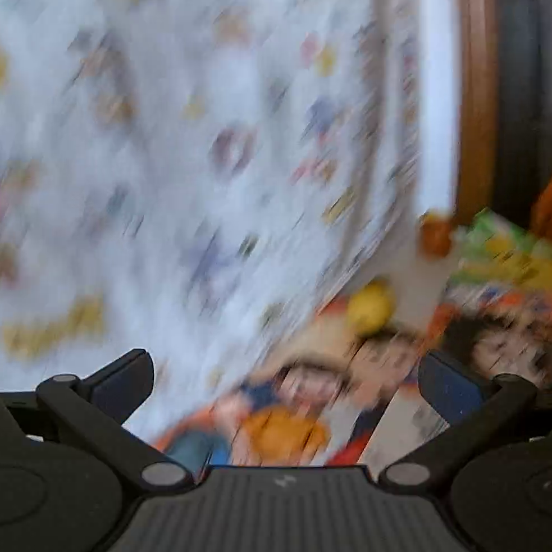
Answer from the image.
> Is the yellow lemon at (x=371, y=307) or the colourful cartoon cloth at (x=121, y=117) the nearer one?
the colourful cartoon cloth
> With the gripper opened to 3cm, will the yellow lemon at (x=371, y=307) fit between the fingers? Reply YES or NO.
NO
